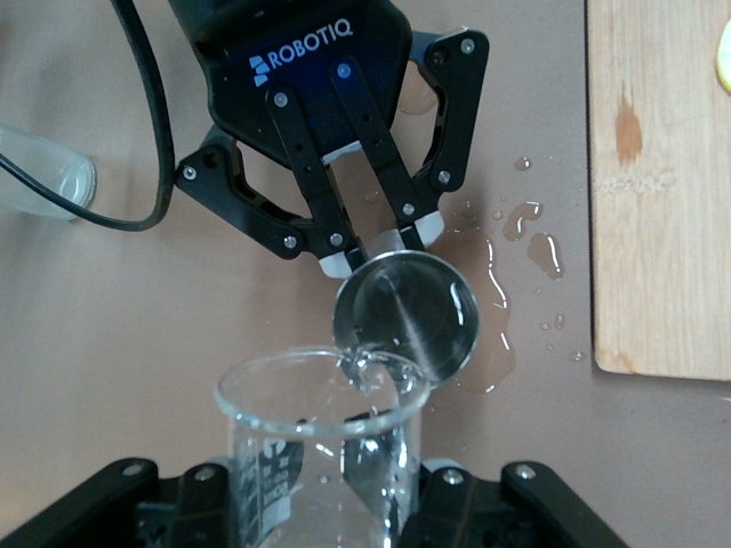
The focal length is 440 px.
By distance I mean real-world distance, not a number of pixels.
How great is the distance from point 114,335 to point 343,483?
0.370 metres

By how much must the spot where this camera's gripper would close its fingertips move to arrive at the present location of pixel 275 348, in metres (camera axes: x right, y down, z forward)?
(-0.056, -0.007, 0.155)

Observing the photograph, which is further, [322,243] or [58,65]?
[58,65]

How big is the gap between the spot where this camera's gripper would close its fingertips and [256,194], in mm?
106

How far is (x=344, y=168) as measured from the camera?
12.37 inches

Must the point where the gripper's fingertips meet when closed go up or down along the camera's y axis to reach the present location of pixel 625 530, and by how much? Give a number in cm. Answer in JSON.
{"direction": "down", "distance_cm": 6.6}

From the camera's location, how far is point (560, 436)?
0.764ft

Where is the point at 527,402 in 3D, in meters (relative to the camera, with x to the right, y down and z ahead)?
(0.087, 0.070, 0.242)

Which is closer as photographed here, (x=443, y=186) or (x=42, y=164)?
(x=443, y=186)

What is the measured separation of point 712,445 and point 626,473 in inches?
1.56

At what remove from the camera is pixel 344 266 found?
18.4cm

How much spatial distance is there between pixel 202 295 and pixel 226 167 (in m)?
0.206

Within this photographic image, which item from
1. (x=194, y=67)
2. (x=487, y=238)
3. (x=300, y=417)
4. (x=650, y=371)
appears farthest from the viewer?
(x=194, y=67)

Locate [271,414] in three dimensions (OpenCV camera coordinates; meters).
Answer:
(-0.032, 0.045, 0.144)

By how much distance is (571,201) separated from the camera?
9.67 inches

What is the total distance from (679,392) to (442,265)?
0.489 ft

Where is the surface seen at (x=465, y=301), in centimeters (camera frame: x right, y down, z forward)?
(3.5, 0.9, 16.1)

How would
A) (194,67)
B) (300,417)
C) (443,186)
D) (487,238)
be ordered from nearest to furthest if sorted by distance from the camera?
(300,417) < (443,186) < (487,238) < (194,67)

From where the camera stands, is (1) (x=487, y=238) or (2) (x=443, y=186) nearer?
(2) (x=443, y=186)

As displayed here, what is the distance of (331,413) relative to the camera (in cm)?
15.0

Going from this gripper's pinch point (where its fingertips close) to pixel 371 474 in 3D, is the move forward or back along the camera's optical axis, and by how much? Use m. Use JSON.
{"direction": "back", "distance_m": 0.059}

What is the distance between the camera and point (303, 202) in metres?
0.326

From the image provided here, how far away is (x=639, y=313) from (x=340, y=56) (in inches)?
6.97

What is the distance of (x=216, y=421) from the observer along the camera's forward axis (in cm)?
33.4

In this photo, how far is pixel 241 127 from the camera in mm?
171

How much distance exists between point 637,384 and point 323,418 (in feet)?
0.548

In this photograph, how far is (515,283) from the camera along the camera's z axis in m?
0.253
